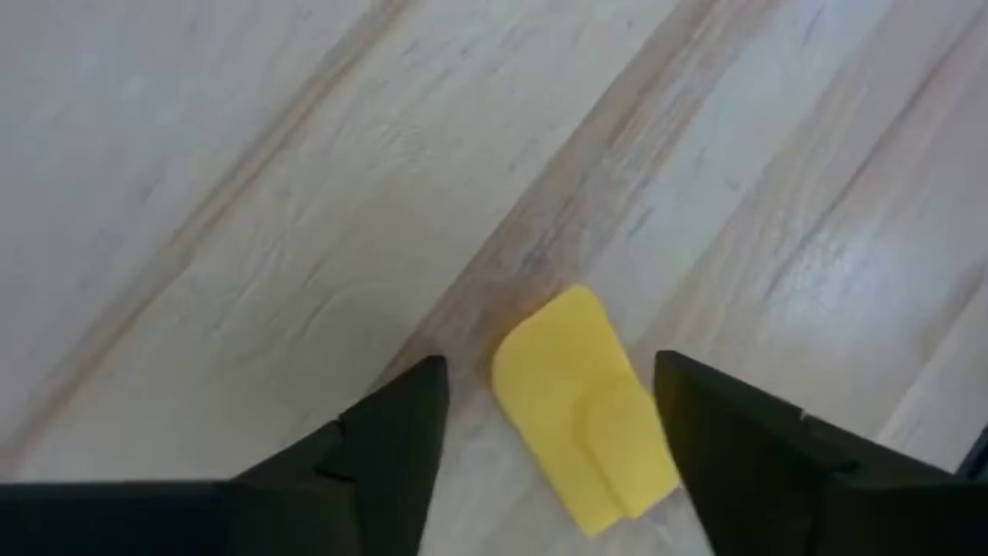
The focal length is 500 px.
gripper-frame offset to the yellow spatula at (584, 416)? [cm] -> Right: 0.8 centimeters; down: 0.7 centimeters; back: 0.7 centimeters.
